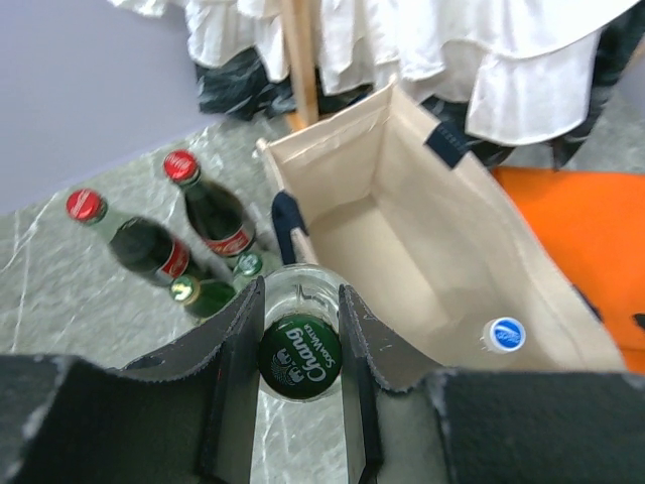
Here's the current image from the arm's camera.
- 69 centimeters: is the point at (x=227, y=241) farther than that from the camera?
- No.
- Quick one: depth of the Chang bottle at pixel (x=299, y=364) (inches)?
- 4.6 inches.
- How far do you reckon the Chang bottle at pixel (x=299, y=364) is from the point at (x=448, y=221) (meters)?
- 0.360 meters.
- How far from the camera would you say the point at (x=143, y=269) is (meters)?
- 0.405 meters.
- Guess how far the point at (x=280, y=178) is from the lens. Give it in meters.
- 0.345 meters.
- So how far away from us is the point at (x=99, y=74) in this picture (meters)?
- 0.516 meters.
